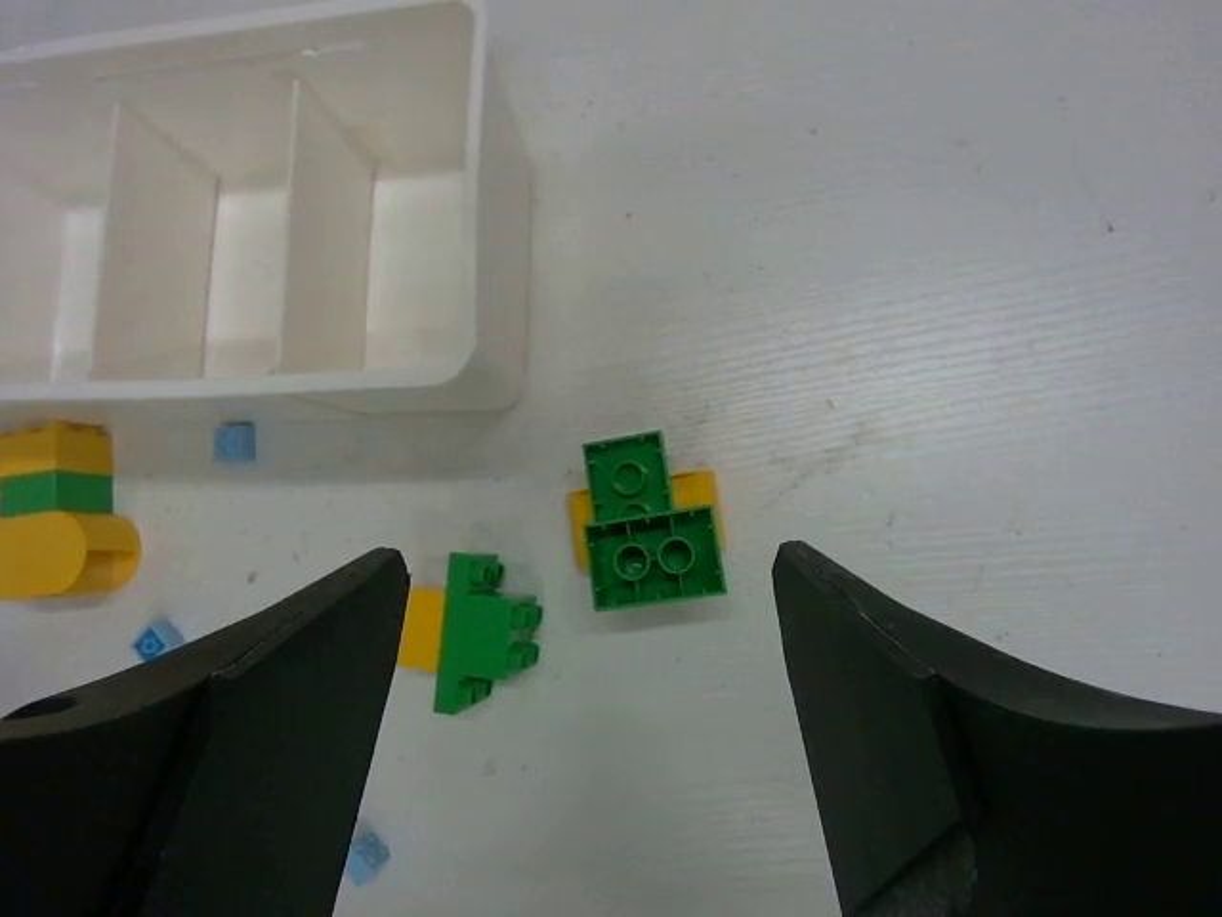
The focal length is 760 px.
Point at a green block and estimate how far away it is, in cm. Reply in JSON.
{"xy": [659, 558], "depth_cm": 26.6}
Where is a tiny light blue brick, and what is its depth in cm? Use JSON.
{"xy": [367, 858], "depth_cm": 32.6}
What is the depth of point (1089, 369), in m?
0.293
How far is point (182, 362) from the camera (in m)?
0.350
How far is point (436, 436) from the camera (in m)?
0.343
